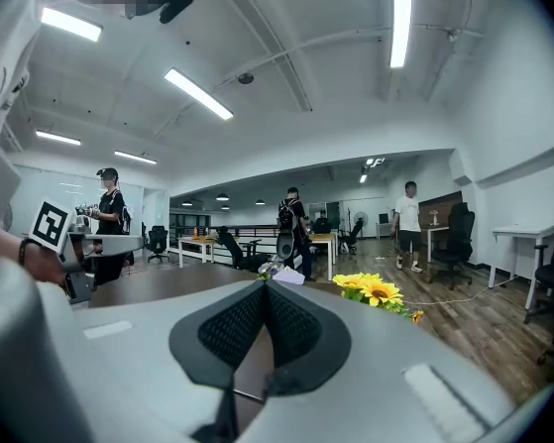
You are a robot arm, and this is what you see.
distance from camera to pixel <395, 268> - 257 cm
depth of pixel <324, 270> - 308 cm
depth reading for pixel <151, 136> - 289 cm
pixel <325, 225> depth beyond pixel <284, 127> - 88 cm
